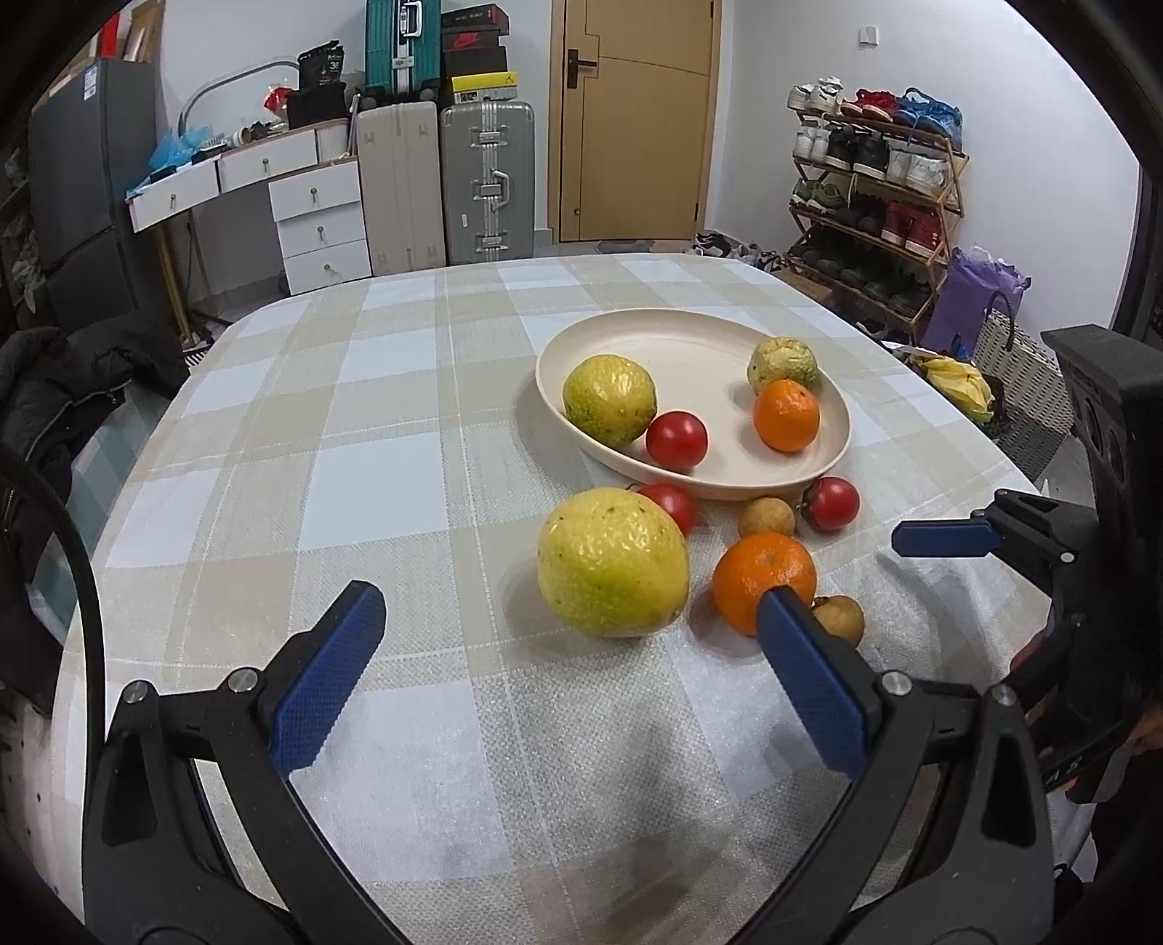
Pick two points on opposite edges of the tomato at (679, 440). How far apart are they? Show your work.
True size ≈ 3.1 cm
Endpoints: (645, 440), (708, 440)
Size in the image = 708 - 645 = 63 px
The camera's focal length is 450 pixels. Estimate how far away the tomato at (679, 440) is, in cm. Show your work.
Distance from the camera = focal length · true size / size in the image = 450 · 3.1 / 63 = 22.1 cm
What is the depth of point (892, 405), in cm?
30.0
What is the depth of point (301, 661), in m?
0.07
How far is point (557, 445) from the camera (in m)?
0.25
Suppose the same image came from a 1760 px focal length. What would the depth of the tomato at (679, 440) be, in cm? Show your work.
Distance from the camera = focal length · true size / size in the image = 1760 · 3.1 / 63 = 86.6 cm
